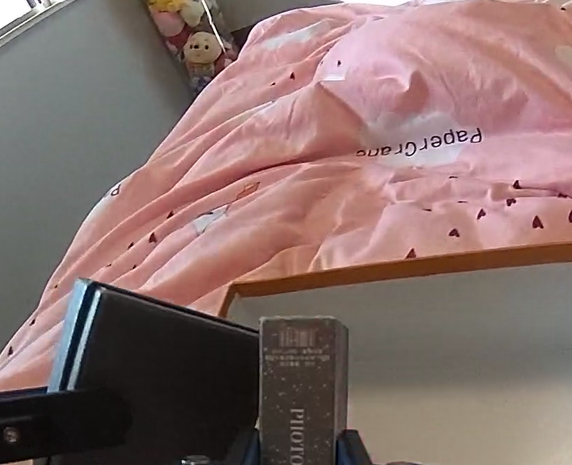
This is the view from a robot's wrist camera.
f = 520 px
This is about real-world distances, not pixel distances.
What's the spatial distance between the spot at pixel (408, 383) and the spot at pixel (189, 61)?

About 196.5 centimeters

Please determine whether the spot at pixel (189, 61) is closer to the camera than the spot at pixel (121, 259).

Nope

How far does the camera sit from the spot at pixel (167, 0)?

About 193.1 centimeters

